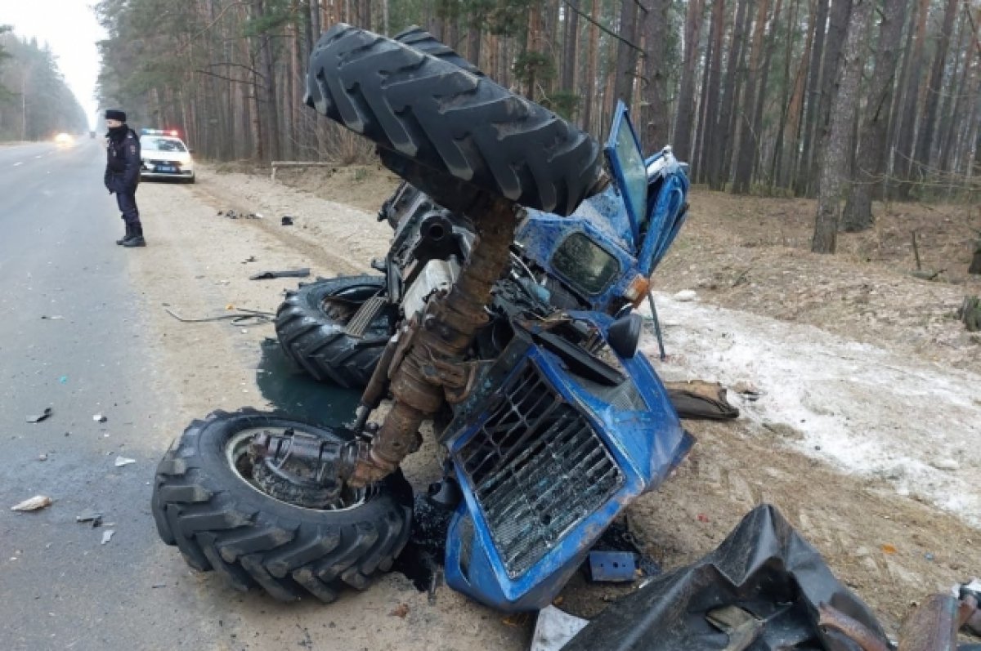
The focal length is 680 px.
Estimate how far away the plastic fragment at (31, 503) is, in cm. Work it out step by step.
Opposite edges: (13, 511), (50, 498)
Real size ~ 19.0 cm
Apparent size = sqrt((50 - 13)**2 + (511 - 498)**2) = 39 px
Depth = focal length * real size / apparent size = 680 * 19.0 / 39 = 331.3 cm
